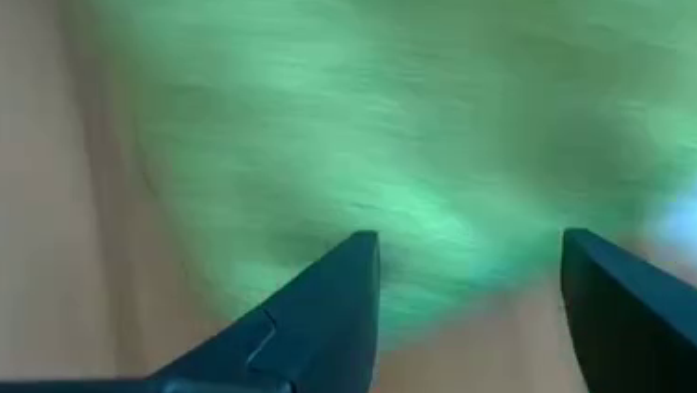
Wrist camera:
<question>Need depth of the surface at (x=343, y=282) from the camera.
1. 6.7 inches
2. 3.3 inches</question>
<answer>2.</answer>
<question>how far apart the surface at (x=34, y=343) and the surface at (x=690, y=78)
1. 9.0 inches
2. 6.0 inches</question>
<answer>2.</answer>
<question>what is distance of the surface at (x=134, y=143) to the camera
1. 2.9 inches
2. 5.4 inches
3. 0.8 inches
4. 1.5 inches</question>
<answer>2.</answer>
<question>How far off is the surface at (x=392, y=379) from whoever took this picture?
1. 5.1 inches
2. 10.7 inches
3. 2.4 inches</question>
<answer>1.</answer>
